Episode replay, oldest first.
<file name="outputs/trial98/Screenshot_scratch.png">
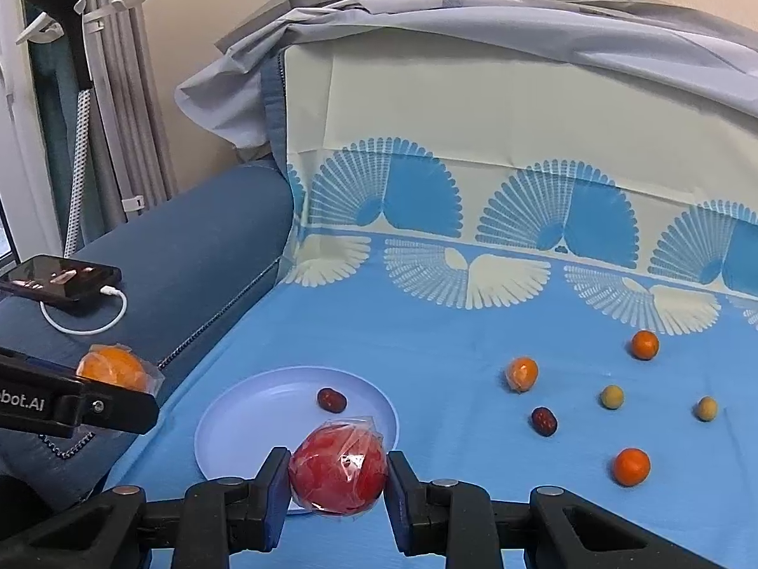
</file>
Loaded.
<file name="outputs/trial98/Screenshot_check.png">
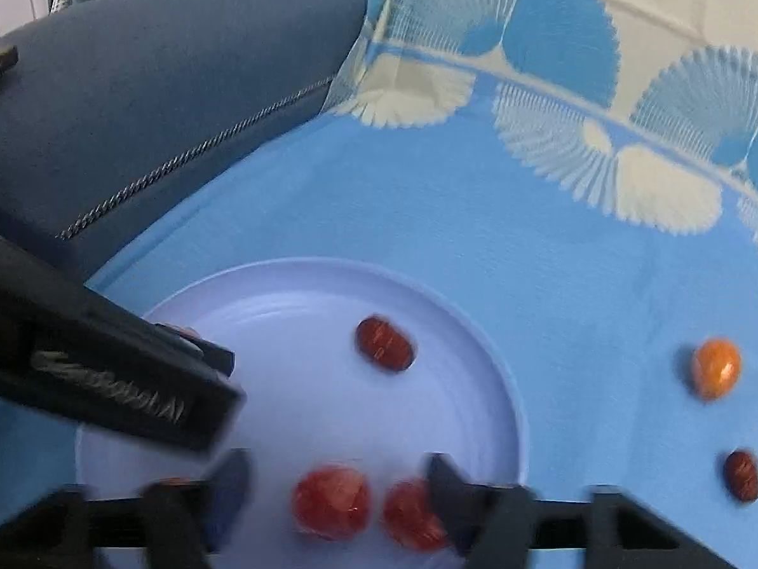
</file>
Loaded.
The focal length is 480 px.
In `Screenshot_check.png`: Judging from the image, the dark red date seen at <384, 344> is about 3cm long.
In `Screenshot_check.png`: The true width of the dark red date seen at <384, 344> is 2cm.
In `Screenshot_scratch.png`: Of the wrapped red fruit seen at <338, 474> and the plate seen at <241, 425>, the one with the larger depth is the plate.
